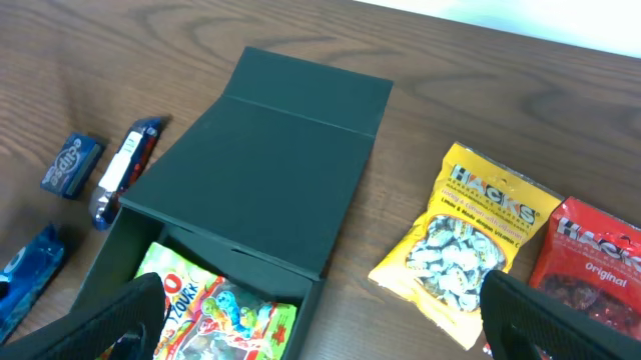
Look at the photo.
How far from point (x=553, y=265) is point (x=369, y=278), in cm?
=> 16.9 cm.
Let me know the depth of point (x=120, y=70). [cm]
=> 44.6 cm.
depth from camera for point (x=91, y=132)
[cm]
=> 42.3 cm.
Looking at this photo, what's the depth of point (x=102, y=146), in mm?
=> 415 mm.
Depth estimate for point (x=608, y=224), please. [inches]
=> 11.8 in.
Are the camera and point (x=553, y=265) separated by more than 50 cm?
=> No.
